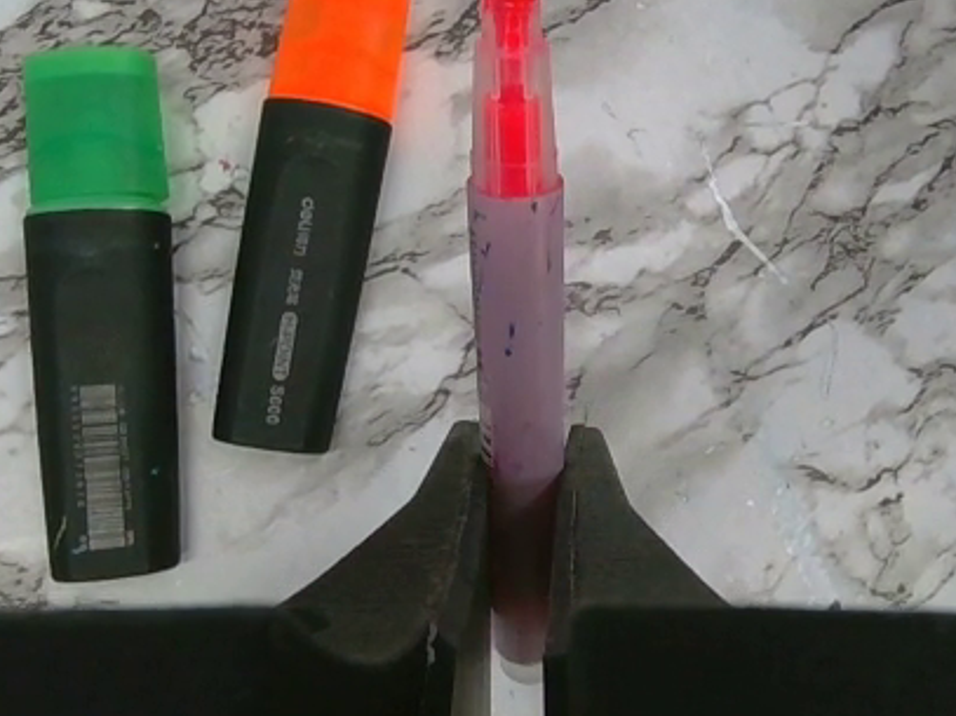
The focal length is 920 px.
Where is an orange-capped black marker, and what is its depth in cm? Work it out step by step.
Position in the image: (332, 95)
Endpoints: (251, 197), (371, 219)
Span in pixels = √((371 − 251)² + (219 − 197)²) = 122 px
Real span ≈ 2.5 cm
Distance from the camera = focal length × real span ÷ span in pixels = 920 × 2.5 ÷ 122 = 18.9 cm
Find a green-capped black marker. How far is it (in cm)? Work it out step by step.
Position in the image: (97, 238)
Endpoints: (86, 48), (118, 575)
Span in pixels = √((118 − 86)² + (575 − 48)²) = 528 px
Real span ≈ 10.6 cm
Distance from the camera = focal length × real span ÷ span in pixels = 920 × 10.6 ÷ 528 = 18.5 cm
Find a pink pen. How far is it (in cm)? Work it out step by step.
Position in the image: (515, 212)
Endpoints: (474, 300), (563, 299)
Span in pixels = √((563 − 474)² + (300 − 299)²) = 89 px
Real span ≈ 1.0 cm
Distance from the camera = focal length × real span ÷ span in pixels = 920 × 1.0 ÷ 89 = 10.3 cm
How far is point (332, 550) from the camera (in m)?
0.200
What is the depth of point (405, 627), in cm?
7.2
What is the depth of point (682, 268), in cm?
22.5
